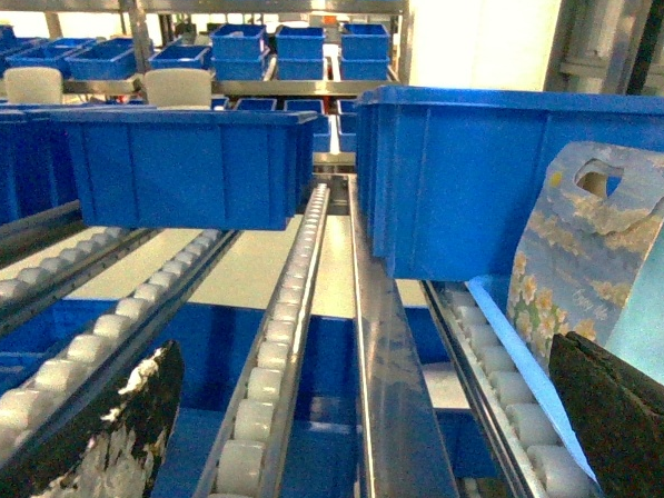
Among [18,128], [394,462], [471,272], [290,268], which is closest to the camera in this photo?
[394,462]

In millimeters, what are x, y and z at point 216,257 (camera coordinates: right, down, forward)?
(-167, 12, 649)

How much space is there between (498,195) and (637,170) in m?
0.159

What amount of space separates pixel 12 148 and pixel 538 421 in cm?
71.2

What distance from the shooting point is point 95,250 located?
0.604m

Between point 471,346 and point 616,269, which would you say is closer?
point 616,269

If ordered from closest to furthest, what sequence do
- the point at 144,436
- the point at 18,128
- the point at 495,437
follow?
the point at 144,436
the point at 495,437
the point at 18,128

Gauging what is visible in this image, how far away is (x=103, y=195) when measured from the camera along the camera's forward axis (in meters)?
0.656

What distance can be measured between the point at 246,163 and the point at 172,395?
57.4cm

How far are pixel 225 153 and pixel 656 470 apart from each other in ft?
2.036

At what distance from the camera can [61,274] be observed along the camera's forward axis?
1.748 feet

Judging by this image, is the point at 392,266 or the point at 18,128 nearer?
the point at 392,266

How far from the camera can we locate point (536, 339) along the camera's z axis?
12.03 inches

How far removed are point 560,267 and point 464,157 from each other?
13.6cm

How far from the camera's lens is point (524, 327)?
32.3cm

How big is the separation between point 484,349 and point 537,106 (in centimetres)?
20.1

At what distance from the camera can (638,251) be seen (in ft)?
0.737

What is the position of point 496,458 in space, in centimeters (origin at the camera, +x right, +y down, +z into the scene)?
(9.8, 12.4, 26.2)

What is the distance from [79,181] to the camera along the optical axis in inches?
25.89

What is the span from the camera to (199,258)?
0.586m

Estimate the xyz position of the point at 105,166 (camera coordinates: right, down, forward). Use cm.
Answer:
(-32.5, -12.0, 64.0)

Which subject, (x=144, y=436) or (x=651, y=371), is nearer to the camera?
(x=144, y=436)

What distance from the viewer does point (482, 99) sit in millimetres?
361
